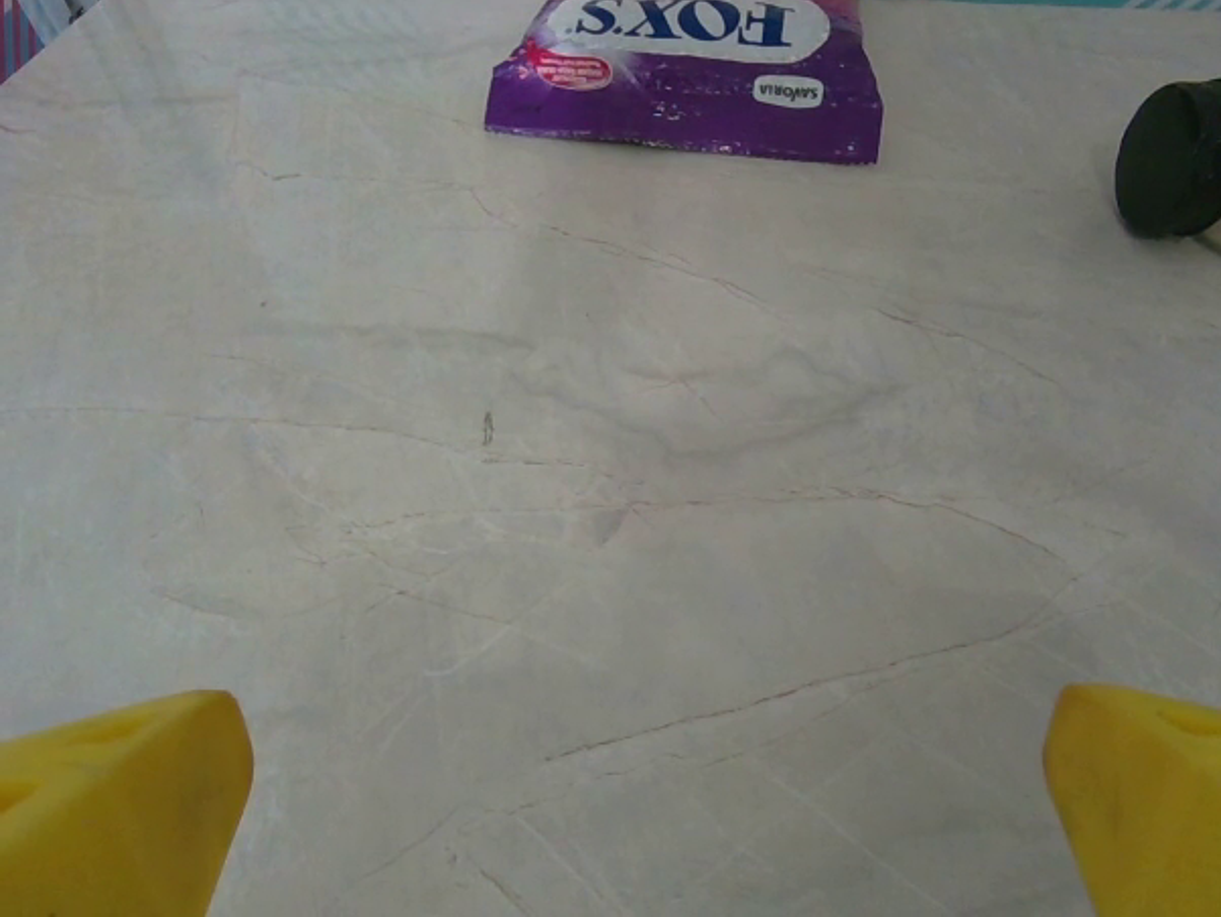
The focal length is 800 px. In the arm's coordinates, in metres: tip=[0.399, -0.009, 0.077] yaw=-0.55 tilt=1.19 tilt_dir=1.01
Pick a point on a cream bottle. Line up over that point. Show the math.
Cream bottle: pixel (1209, 147)
Going straight down, the gripper lands at: (635, 865)
Error right in the image ≈ 0.160 m
Error up in the image ≈ 0.170 m
Image right, in the arm's axes = (cos(yaw), sin(yaw)) = (cos(-0.55), sin(-0.55)) = (0.853, -0.523)
Image up, in the arm's axes = (-sin(yaw), cos(yaw)) = (0.523, 0.853)
Move = error right * image right + error up * image up = 0.160 * (0.853, -0.523) + 0.170 * (0.523, 0.853) = (0.225, 0.061) m
New position = tip + move = (0.399, -0.009) + (0.225, 0.061) = (0.624, 0.052) m
Length of the move = sqrt(0.225^2 + 0.061^2) = 0.233 m
Lined up to begin with (within 0.02 m)? 0.233 >= 0.02, so no
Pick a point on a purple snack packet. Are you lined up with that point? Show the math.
Purple snack packet: pixel (686, 45)
Going straight down, the gripper lands at: (635, 865)
Error right in the image ≈ 0.018 m
Error up in the image ≈ 0.249 m
Image right, in the arm's axes = (cos(yaw), sin(yaw)) = (cos(-0.55), sin(-0.55)) = (0.853, -0.523)
Image up, in the arm's axes = (-sin(yaw), cos(yaw)) = (0.523, 0.853)
Move = error right * image right + error up * image up = 0.018 * (0.853, -0.523) + 0.249 * (0.523, 0.853) = (0.146, 0.203) m
New position = tip + move = (0.399, -0.009) + (0.146, 0.203) = (0.545, 0.194) m
Length of the move = sqrt(0.146^2 + 0.203^2) = 0.250 m
Lined up (within 0.02 m)? 0.250 >= 0.02, so no
